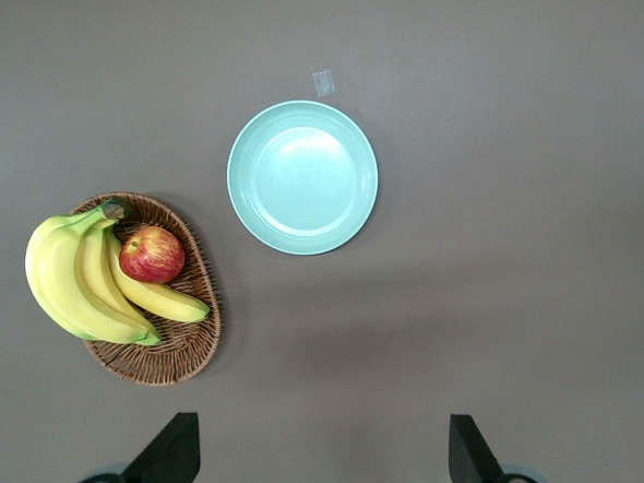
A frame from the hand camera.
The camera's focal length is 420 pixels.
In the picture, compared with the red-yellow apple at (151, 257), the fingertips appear lower.
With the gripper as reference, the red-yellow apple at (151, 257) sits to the left.
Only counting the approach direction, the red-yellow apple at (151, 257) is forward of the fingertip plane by 36 centimetres.
